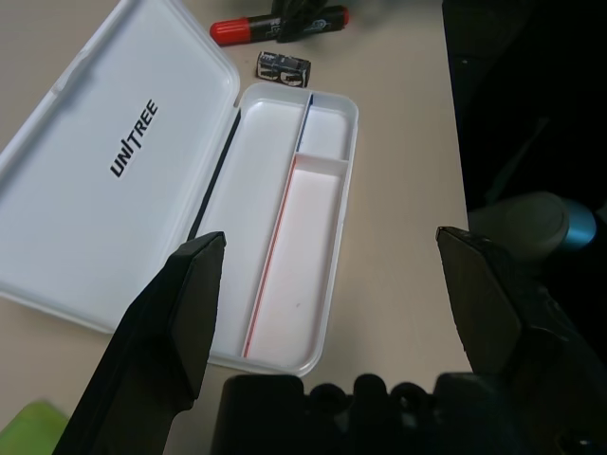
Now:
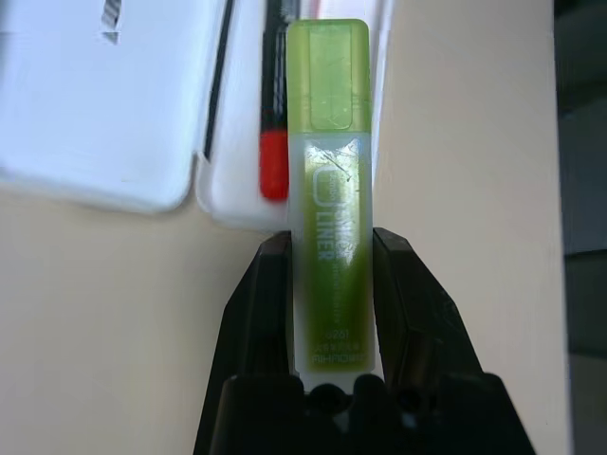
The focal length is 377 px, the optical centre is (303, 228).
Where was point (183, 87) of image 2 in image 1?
[162, 234]
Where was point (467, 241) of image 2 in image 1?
hidden
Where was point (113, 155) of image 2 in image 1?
[83, 290]
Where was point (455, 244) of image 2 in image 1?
hidden
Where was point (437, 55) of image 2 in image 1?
[381, 235]
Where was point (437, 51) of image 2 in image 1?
[381, 232]
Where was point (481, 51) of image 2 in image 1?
[414, 236]
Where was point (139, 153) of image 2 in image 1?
[109, 289]
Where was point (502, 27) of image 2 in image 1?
[428, 220]
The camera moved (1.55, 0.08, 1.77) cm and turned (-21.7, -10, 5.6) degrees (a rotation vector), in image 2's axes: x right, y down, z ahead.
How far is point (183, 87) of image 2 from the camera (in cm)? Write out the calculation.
Match in image 1: (162, 234)
Lens distortion: small
Without the rotation = (162, 234) rotated by (21.7, 10, -5.6) degrees = (222, 99)
Shift in x = 222 - 183 = 39 px
Pixels from centre = 222 - 303 = -81 px
Depth = (focal length · move right - pixels from centre · move ahead) / shift = (377 · 1.55 - (-81) · 1.77) / 39 = (584.35 - (-143.37)) / 39 = 727.72 / 39 = 18.7 cm
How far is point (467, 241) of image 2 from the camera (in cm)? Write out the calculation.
Match in image 1: hidden, so can't triangulate
Estimated depth ≈ 17.9 cm
